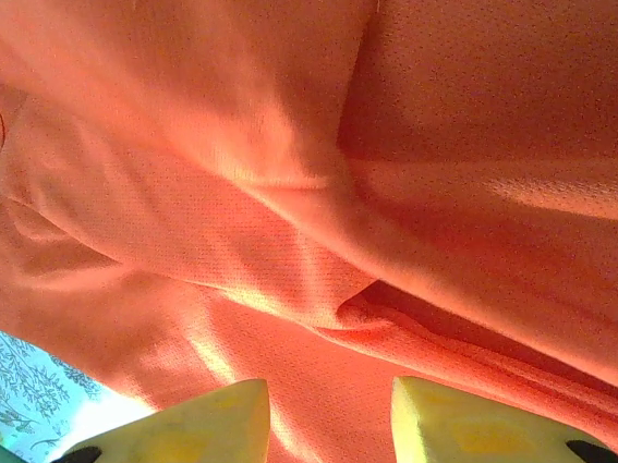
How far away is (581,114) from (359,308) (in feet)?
0.264

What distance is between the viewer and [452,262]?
0.121 meters

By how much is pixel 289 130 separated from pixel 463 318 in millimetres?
76

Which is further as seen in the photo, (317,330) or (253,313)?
(253,313)

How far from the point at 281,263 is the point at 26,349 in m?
0.198

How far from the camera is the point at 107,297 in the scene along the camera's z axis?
19.8cm

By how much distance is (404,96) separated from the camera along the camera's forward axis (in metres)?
0.125

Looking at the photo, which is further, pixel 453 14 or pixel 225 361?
pixel 225 361

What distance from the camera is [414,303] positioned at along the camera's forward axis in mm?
133

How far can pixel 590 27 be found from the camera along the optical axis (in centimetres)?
10.2

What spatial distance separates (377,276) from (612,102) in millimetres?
75

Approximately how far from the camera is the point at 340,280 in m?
0.121

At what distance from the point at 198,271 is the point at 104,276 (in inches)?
2.24

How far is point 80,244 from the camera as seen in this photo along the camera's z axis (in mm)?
191

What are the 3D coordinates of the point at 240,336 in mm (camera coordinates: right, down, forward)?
(-26, 40, 165)

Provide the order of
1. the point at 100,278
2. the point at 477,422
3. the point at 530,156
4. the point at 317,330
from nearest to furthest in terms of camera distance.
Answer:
the point at 477,422, the point at 530,156, the point at 317,330, the point at 100,278

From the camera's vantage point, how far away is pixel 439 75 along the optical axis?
11.9 cm

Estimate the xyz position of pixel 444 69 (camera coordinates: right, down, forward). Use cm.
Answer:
(3.8, -4.6, 11.9)

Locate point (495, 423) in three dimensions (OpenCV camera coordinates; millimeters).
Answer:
(31, 32, 69)

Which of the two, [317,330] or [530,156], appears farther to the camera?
[317,330]

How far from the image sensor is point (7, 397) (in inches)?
10.82

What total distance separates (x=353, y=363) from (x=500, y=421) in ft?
0.273

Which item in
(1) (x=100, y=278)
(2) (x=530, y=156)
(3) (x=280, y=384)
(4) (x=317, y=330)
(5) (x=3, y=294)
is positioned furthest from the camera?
(5) (x=3, y=294)
